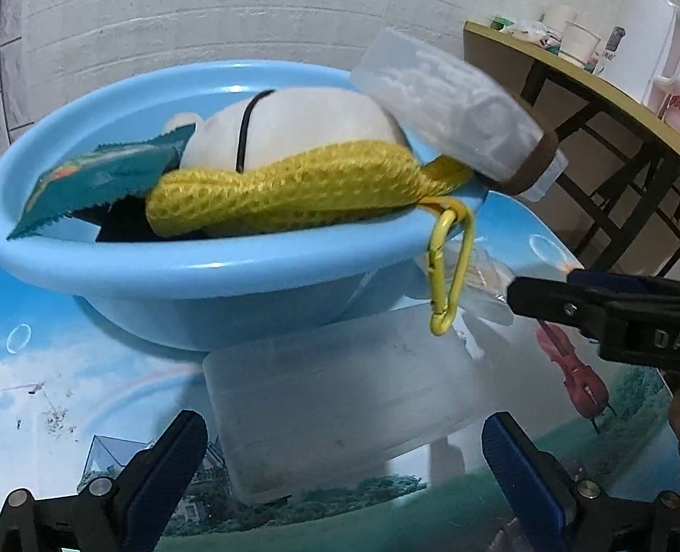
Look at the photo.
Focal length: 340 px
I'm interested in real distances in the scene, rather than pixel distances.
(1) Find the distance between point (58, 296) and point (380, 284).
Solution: 20.7cm
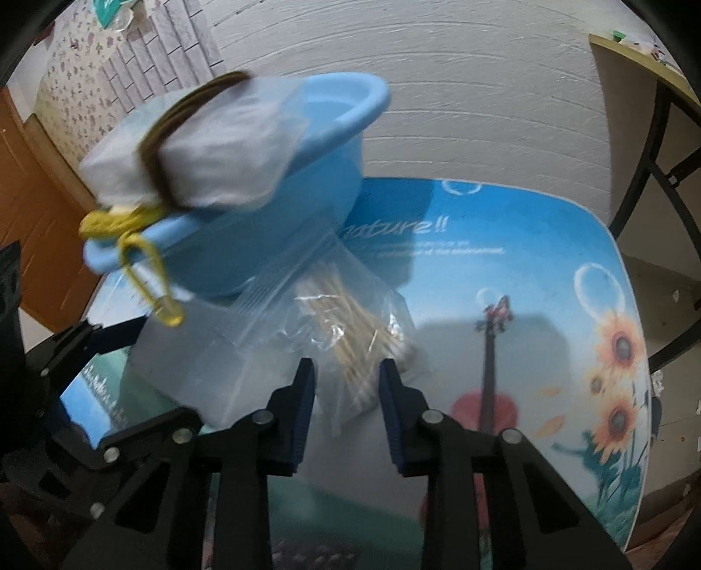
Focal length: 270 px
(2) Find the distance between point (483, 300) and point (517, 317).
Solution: 2.3cm
